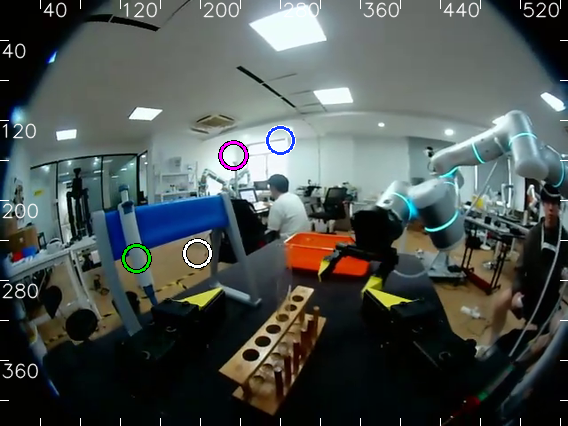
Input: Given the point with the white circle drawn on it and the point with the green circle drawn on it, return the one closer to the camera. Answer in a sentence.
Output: Going with the point with the green circle drawn on it.
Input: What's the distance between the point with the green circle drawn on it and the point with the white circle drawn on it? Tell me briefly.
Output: About 293 centimetres.
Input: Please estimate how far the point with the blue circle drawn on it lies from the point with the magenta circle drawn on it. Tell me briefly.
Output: roughly 170 centimetres
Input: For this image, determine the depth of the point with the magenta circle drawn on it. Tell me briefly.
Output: Depth: 586 centimetres.
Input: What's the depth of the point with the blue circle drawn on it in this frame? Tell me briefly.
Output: Roughly 558 centimetres.
